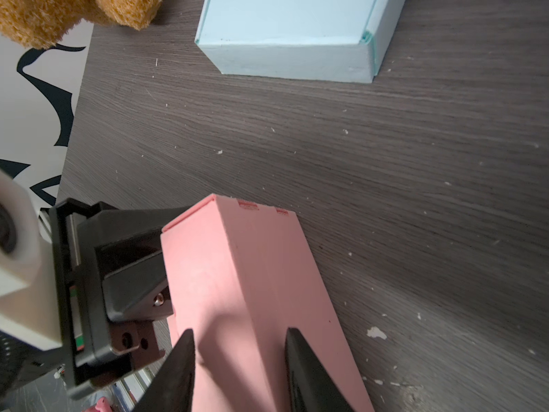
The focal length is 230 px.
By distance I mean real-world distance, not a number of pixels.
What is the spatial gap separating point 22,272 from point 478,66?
0.233m

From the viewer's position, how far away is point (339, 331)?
164mm

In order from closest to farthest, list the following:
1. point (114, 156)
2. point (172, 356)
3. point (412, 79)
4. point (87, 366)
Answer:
point (172, 356)
point (87, 366)
point (412, 79)
point (114, 156)

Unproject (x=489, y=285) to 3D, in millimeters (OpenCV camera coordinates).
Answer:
(114, 40, 143)

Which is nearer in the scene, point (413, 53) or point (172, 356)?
point (172, 356)

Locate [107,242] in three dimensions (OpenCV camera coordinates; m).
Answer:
(-0.090, 0.019, 0.113)

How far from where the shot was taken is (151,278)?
0.110 metres

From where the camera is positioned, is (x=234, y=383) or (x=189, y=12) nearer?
(x=234, y=383)

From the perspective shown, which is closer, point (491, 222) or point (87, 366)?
point (87, 366)

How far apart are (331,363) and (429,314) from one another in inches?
2.62

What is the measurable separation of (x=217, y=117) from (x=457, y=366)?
0.837ft

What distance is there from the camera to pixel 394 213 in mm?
164

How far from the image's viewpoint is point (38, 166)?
439 millimetres

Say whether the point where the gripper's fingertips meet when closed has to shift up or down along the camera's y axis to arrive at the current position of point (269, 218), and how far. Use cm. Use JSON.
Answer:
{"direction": "up", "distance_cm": 4.4}

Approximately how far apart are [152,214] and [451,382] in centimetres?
19.3

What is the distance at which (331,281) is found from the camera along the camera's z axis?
177 millimetres

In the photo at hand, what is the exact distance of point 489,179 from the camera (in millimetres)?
146

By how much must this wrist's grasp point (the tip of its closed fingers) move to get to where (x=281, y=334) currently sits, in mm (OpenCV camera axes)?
(17, 0, 6)

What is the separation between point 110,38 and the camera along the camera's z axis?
0.359 m

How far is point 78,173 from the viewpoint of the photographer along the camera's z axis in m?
0.386

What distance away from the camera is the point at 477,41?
0.503ft

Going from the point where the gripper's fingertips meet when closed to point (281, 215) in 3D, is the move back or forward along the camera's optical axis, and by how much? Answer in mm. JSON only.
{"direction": "forward", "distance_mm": 70}

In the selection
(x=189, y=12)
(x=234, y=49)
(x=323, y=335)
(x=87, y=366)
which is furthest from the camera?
(x=189, y=12)

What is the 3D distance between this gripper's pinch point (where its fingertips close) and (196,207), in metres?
0.057

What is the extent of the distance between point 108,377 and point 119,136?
12.91 inches

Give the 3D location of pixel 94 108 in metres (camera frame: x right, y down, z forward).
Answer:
(-0.325, -0.165, 0.373)

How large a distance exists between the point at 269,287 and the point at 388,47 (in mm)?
171
